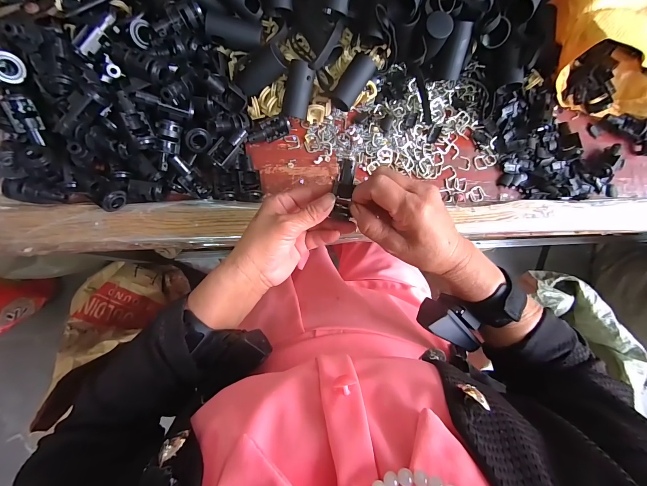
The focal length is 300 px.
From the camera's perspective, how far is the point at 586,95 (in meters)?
0.433

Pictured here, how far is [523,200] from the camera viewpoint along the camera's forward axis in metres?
0.403

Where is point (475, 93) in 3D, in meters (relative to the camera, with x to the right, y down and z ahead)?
(0.211, -0.208, 0.411)

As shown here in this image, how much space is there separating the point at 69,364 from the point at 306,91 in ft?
1.834

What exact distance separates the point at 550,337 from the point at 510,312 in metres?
0.055

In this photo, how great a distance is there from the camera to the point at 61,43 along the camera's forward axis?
27.5 cm

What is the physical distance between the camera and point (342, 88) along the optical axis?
35.5 cm

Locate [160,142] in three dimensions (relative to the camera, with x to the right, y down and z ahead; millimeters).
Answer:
(-176, -108, 314)

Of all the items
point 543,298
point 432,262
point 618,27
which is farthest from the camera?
point 543,298

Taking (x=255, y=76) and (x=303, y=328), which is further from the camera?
(x=255, y=76)

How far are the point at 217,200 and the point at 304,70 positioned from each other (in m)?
0.183

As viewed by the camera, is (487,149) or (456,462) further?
(487,149)

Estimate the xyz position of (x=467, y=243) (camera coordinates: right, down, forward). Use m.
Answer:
(0.125, 0.000, 0.259)

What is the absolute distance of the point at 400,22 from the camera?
1.062 feet

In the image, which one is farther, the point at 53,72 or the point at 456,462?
the point at 53,72

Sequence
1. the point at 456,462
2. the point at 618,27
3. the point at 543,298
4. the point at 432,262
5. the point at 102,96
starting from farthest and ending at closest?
the point at 543,298 > the point at 618,27 > the point at 102,96 > the point at 432,262 > the point at 456,462

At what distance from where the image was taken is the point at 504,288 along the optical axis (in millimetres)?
263

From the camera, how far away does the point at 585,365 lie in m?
0.265

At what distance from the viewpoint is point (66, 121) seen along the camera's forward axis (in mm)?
275

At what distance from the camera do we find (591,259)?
1.171m

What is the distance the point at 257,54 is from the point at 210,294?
28.0 centimetres

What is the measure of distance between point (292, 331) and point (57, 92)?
32.3 centimetres

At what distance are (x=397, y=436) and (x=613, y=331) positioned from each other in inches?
26.00
